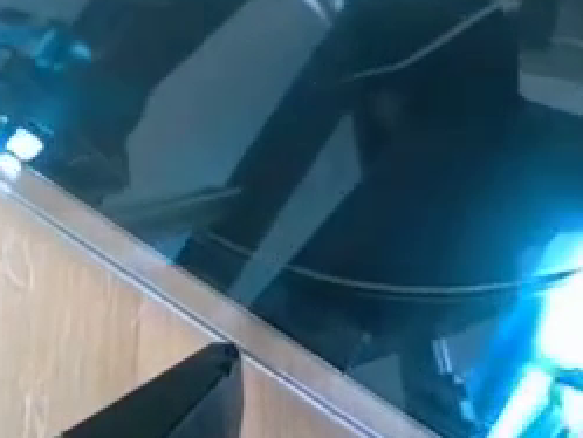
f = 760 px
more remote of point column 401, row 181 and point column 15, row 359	Point column 15, row 359.
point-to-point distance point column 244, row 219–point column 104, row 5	31 mm.
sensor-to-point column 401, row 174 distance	87 mm.
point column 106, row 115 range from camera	105 mm.
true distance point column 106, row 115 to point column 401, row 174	42 mm.
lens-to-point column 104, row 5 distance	98 mm.
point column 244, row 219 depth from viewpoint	100 mm.
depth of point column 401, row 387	97 mm.
